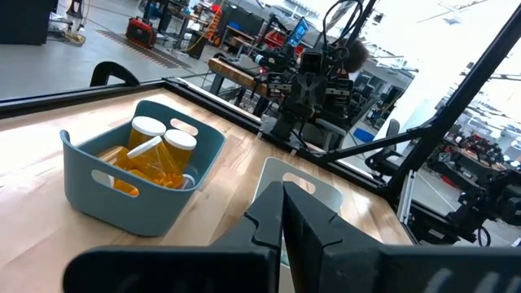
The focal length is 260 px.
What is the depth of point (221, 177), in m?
0.477
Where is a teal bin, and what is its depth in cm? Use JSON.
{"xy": [143, 214], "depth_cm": 27.2}
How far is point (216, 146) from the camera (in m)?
0.428
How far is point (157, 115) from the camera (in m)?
0.425
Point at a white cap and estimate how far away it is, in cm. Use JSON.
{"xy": [180, 139], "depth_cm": 36.3}
